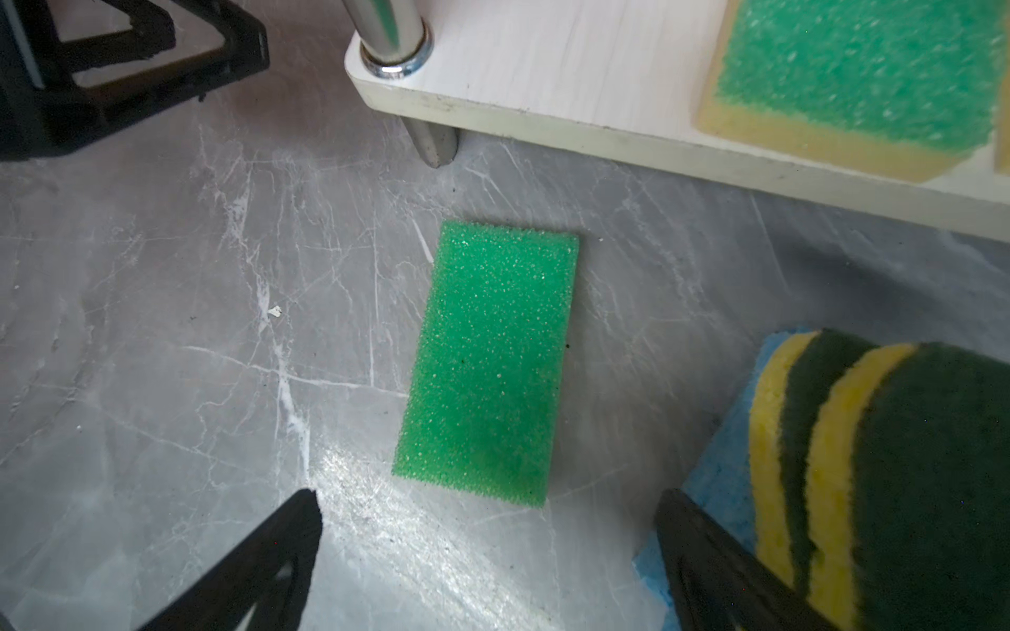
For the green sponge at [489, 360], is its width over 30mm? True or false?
true
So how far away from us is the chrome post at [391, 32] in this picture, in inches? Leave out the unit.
5.1
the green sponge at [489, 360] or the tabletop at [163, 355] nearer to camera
green sponge
